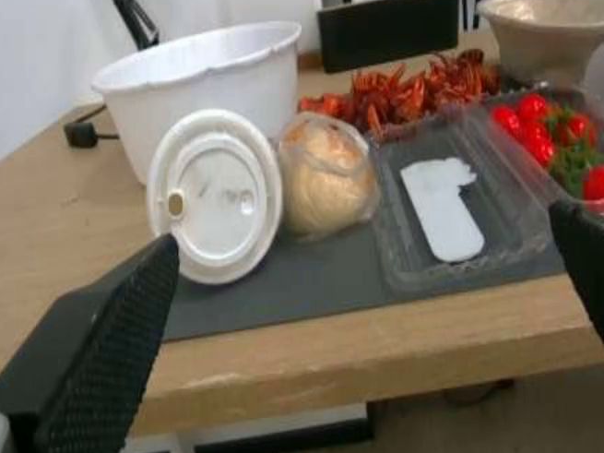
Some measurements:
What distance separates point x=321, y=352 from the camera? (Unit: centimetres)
In this image, the depth of point x=321, y=352 is roughly 24 cm.

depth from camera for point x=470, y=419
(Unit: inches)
Point x=470, y=419 appears at a camera distance of 44 in.

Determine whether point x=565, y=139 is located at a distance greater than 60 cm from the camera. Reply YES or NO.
NO

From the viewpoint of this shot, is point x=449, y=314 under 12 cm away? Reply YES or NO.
NO

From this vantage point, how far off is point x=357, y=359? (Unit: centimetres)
In camera coordinates, point x=357, y=359 has a depth of 23 cm.

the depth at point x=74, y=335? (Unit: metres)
Measured from the camera, point x=74, y=335 is 0.09 m away.

